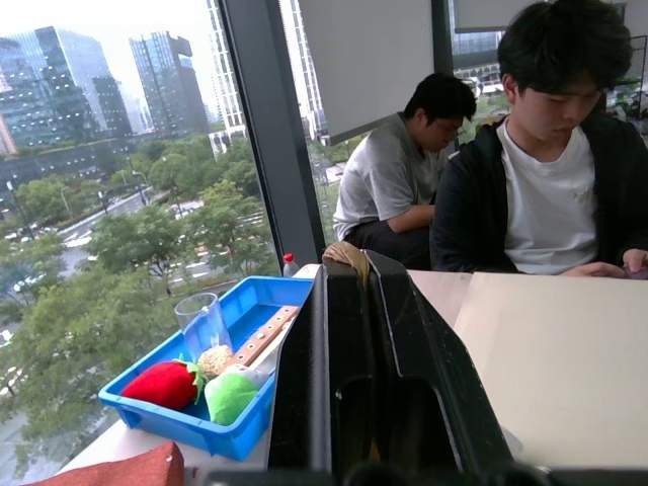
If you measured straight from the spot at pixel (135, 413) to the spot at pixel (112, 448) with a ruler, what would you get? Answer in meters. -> 0.046 meters.
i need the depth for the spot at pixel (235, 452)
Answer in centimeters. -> 44.4 centimeters.
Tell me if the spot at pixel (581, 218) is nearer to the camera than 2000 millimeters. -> Yes.
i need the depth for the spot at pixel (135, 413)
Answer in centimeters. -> 51.0 centimeters.
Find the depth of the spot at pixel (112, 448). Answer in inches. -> 19.6 inches.
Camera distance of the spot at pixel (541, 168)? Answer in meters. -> 0.878 meters.
